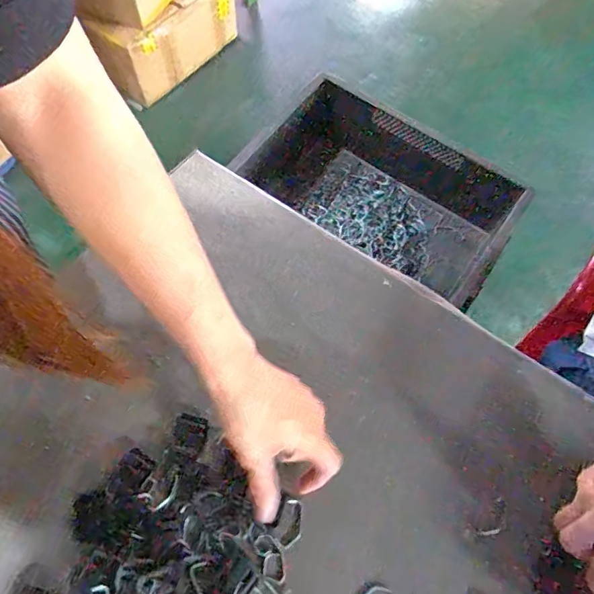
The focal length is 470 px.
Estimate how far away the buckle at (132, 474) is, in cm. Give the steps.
Edges: (142, 451), (117, 493)
Physical span ≈ 4.1 cm
Span in pixels = √((142 - 117)² + (493 - 451)²) = 49 px
Depth = focal length × physical span / span in pixels = 470 × 4.1 / 49 = 39.3 cm
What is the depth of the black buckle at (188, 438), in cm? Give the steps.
Edges: (201, 417), (191, 458)
Physical span ≈ 3.7 cm
Span in pixels = √((201 - 191)² + (458 - 417)²) = 42 px
Depth = focal length × physical span / span in pixels = 470 × 3.7 / 42 = 41.4 cm
